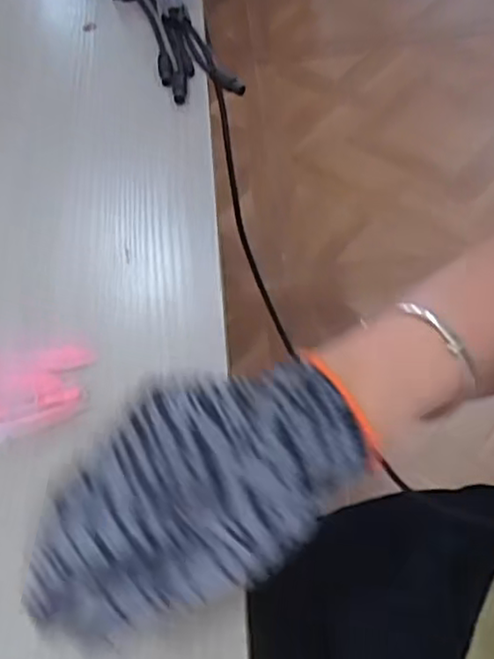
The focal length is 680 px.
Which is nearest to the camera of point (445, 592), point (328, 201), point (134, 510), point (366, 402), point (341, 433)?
point (134, 510)

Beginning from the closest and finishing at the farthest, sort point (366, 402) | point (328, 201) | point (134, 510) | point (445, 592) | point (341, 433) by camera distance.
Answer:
point (134, 510) < point (341, 433) < point (366, 402) < point (445, 592) < point (328, 201)

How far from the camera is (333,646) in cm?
50.9

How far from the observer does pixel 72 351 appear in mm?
382

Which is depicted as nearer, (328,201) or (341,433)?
(341,433)

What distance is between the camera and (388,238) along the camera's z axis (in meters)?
1.38

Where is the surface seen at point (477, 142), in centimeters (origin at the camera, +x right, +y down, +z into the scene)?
(50.4, -40.9, 149.4)

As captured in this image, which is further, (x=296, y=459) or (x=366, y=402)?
(x=366, y=402)

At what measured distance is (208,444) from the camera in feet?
0.81

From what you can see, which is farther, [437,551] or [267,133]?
[267,133]

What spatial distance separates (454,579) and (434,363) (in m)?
0.28

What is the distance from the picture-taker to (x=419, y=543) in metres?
0.51

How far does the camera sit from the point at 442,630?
0.50 metres

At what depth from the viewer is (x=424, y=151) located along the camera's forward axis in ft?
4.89

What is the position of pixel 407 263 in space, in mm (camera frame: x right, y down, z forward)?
(327, -134, 1390)

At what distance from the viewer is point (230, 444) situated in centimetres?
24.8

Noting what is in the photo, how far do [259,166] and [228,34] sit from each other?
56.8 centimetres

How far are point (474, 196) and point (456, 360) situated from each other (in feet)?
4.01

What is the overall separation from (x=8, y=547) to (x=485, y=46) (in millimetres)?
1664

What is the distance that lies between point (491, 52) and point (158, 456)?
1650 mm

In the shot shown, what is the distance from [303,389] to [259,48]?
5.516 ft

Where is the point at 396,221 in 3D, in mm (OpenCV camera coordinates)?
(304, -219, 1388)

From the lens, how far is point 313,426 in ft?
0.85
